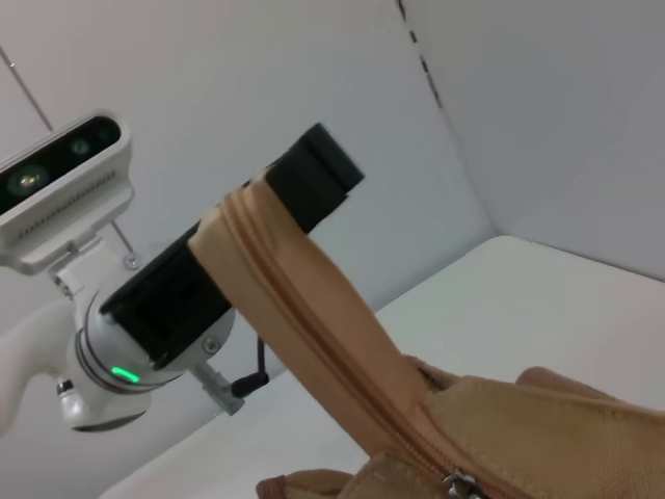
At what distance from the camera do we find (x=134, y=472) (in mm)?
736

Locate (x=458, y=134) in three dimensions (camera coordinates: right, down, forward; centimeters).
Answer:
(14.8, -14.5, 78.1)

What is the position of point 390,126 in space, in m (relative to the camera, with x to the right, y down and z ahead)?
(0.062, -0.154, 0.774)

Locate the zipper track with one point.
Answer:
[312, 334]

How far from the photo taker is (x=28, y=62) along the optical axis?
0.626 m

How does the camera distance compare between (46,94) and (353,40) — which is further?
(353,40)

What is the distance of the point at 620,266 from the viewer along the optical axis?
63.3 centimetres

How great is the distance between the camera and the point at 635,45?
18.56 inches

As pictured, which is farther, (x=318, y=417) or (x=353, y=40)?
(x=353, y=40)

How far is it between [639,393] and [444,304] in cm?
27.4

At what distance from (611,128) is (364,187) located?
0.312 m

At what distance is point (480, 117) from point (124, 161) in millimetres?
495

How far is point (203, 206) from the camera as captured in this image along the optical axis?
71.7 centimetres

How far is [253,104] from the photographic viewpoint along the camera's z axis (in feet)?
2.333

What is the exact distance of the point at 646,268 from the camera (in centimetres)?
59.9

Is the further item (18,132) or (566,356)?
(18,132)

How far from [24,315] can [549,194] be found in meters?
0.571

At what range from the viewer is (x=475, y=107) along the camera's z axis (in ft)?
2.352
